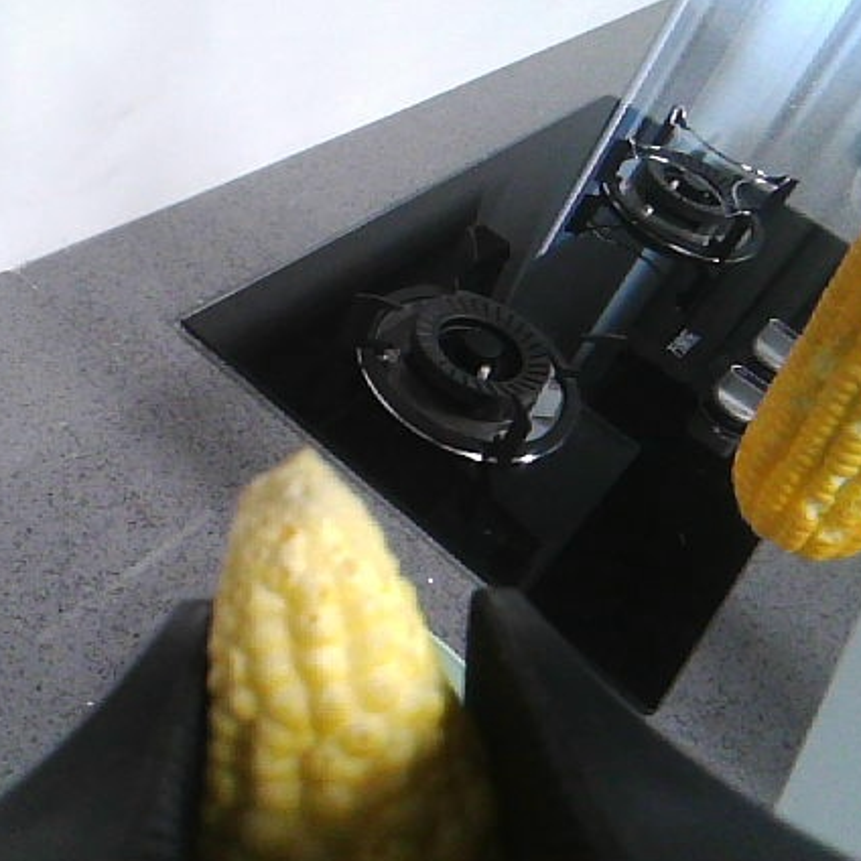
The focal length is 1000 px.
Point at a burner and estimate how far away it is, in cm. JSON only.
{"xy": [455, 362], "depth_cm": 72.7}
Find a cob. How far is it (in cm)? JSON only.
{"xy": [348, 813], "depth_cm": 8.7}
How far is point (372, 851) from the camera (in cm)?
8.7
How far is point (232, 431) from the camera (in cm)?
65.9
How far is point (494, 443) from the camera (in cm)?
70.2
